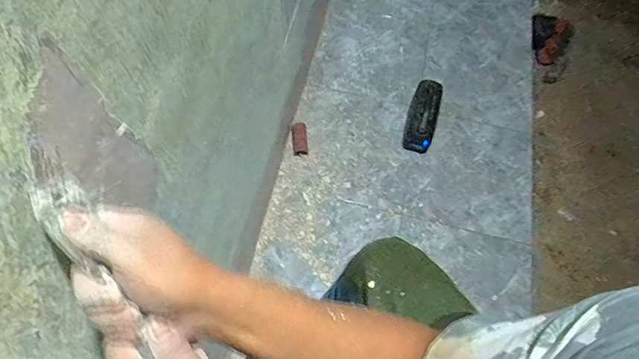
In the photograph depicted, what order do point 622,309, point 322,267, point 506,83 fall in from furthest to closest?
point 506,83
point 322,267
point 622,309

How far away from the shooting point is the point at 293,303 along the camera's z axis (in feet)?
1.129

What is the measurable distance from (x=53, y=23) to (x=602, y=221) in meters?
1.663

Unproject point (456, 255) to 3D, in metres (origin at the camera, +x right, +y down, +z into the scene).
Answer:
(0.410, 0.226, 1.238)

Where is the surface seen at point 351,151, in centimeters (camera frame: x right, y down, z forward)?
(10.6, -9.2, 136.1)

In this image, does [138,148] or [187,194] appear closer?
[138,148]

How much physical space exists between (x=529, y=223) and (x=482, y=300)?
0.318 metres

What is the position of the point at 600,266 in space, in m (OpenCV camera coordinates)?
(0.953, 0.294, 1.406)

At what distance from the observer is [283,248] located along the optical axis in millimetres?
1213

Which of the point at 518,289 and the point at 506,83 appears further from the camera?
the point at 506,83

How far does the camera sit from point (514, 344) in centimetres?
29.4

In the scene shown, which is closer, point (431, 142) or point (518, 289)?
point (518, 289)

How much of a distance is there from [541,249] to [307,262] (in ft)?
2.549

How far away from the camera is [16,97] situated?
245mm

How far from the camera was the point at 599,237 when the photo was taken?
4.703 feet

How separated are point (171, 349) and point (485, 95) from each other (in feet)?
4.859

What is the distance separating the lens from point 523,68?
1612 mm

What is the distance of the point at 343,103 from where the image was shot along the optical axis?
144.0 cm

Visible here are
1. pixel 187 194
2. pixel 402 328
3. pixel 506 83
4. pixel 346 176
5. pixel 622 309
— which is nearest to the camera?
pixel 622 309

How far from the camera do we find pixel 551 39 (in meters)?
1.603

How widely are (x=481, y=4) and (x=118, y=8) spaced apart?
173.1 centimetres

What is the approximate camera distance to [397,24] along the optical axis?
5.483 feet

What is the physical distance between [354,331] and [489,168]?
1.158 m
